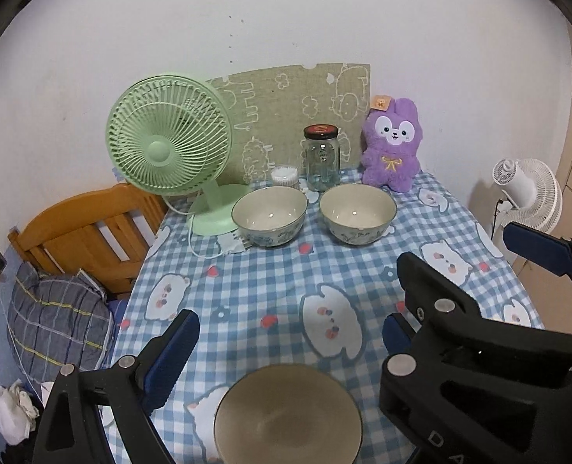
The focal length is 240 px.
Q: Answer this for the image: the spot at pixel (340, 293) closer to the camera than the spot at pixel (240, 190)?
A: yes
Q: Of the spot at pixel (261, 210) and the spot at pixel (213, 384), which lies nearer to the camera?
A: spot at pixel (213, 384)
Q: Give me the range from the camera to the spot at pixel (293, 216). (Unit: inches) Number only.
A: 16.8
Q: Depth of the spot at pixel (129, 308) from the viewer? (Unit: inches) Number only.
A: 13.7
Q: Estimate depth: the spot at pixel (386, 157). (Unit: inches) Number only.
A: 18.6
